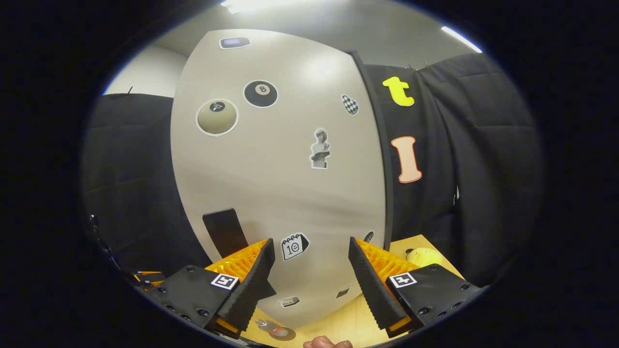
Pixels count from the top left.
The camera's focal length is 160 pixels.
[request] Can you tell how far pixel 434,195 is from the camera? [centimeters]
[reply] 74.1 cm.
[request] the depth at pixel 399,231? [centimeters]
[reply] Close to 80.5 cm.
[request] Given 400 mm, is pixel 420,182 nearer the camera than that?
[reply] Nope.
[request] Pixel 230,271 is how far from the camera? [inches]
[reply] Approximately 3.0 in.
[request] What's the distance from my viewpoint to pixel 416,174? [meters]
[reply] The depth is 0.776 m.
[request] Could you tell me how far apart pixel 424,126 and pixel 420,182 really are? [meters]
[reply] The distance is about 0.416 m.
